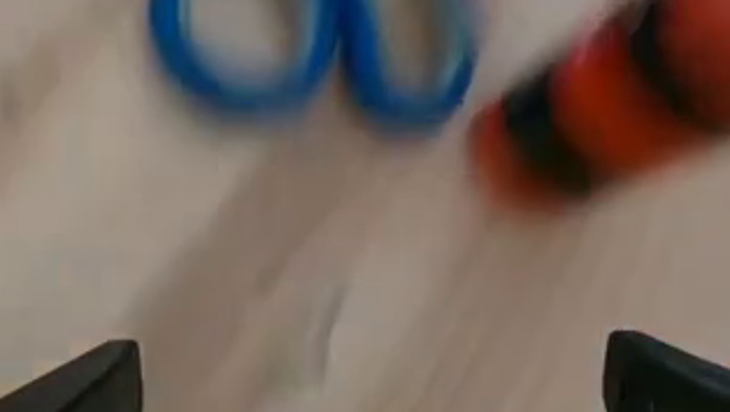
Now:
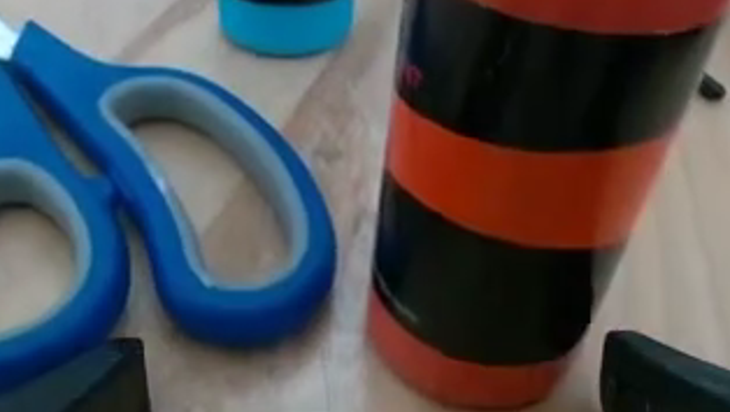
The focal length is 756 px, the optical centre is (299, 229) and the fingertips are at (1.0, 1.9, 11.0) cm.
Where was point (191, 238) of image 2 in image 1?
[381, 39]
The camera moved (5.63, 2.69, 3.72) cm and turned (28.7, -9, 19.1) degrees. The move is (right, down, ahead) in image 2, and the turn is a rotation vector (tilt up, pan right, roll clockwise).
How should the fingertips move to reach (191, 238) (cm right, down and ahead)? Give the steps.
Same point in image 1: (381, 39)
Lens distortion: small
Corrected for the turn = (381, 39) rotated by (-28.7, 9, -19.1) degrees = (499, 382)
Shift in x = 499 - 191 = 308 px
Pixels from centre = 499 - 299 = 200 px
Depth = (focal length · move right - pixels from centre · move ahead) / shift = (756 · 5.63 - 200 · 3.72) / 308 = (4256.28 - 744) / 308 = 3512.28 / 308 = 11.4 cm
Right of the camera = (x - centre x) · depth / focal length = (191 - 299) · 11.4 / 756 = -1.6 cm
Down from the camera = (y - centre y) · depth / focal length = (238 - 229) · 11.4 / 756 = 0.1 cm
Offset = (right, down, depth) - fingertips = (-1.6, 0.1, 11.4) - (1.0, 1.9, 11.0) = (-2.6, -1.8, 0.4) cm
Is that point where the fingertips would close? maybe
